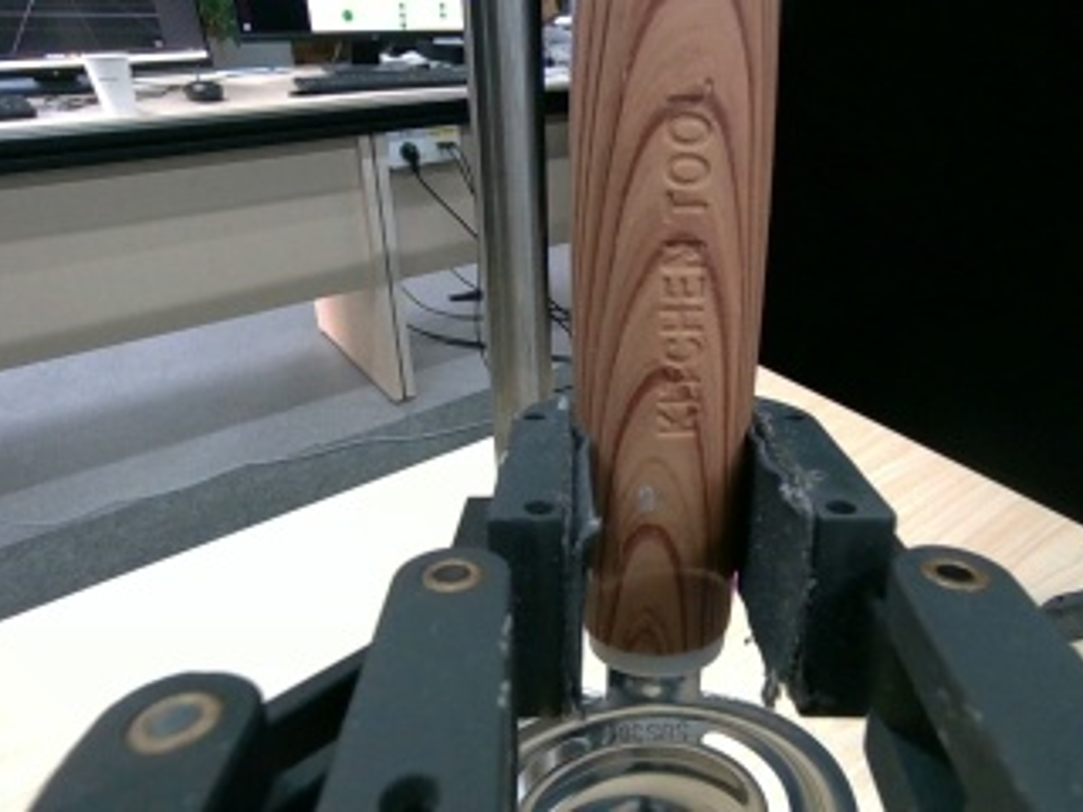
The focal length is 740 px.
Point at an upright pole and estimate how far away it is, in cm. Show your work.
Position in the image: (509, 218)
Edges: (483, 230), (547, 226)
Span in the image = √((547 - 483)² + (230 - 226)²) = 64 px
Physical span ≈ 1.7 cm
Depth = focal length · physical span / span in the image = 740 · 1.7 / 64 = 19.7 cm
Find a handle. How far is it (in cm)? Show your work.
Position in the image: (671, 319)
Edges: (573, 338), (756, 338)
Span in the image = 756 - 573 = 183 px
Physical span ≈ 2.3 cm
Depth = focal length · physical span / span in the image = 740 · 2.3 / 183 = 9.3 cm
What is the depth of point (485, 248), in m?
0.195
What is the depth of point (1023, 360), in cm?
103.1
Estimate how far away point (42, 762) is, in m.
0.356
